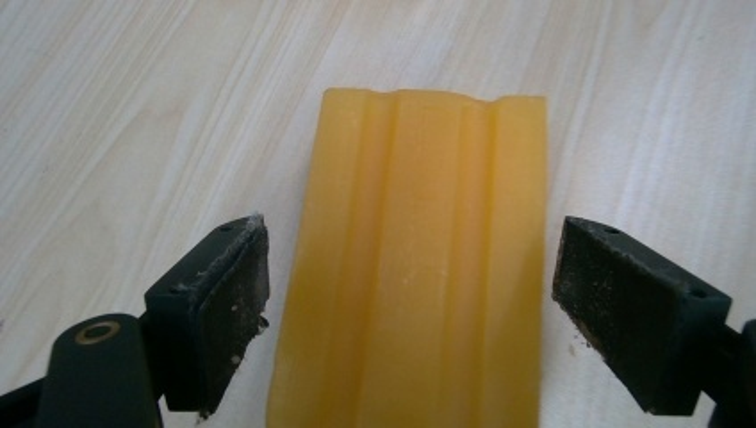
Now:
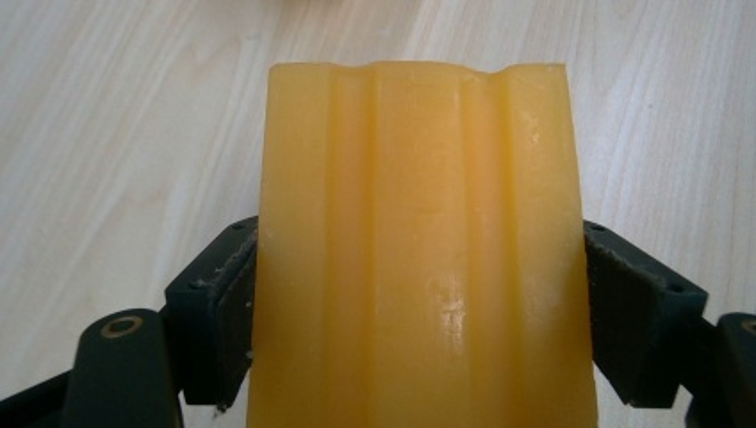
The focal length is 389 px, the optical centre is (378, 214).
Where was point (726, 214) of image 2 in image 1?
out of view
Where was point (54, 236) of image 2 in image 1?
[74, 142]
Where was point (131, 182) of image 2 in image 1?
[151, 97]
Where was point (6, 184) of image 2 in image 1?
[38, 94]
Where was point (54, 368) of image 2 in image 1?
[56, 265]
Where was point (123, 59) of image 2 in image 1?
out of view
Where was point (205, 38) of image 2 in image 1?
out of view
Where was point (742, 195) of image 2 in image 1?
out of view
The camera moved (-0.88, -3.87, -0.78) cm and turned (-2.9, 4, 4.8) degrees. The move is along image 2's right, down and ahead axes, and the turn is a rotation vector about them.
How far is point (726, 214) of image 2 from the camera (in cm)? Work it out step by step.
In image 1: out of view, so can't triangulate
Depth ≈ 15.1 cm
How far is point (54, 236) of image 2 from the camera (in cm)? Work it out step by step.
In image 1: (74, 142)
Lens distortion: small
Without the rotation = (74, 142) rotated by (2.9, -4, -4.8) degrees = (18, 145)
Parallax in y = 145 - 236 = -91 px
Pixels from centre = 145 - 214 = -69 px
Depth = (focal length × move down - pixels from centre × move ahead) / parallax = (389 × (-3.87) - (-69) × (-0.78)) / (-91) = (-1505.43 - 53.82) / (-91) = -1559.25 / (-91) = 17.1 cm
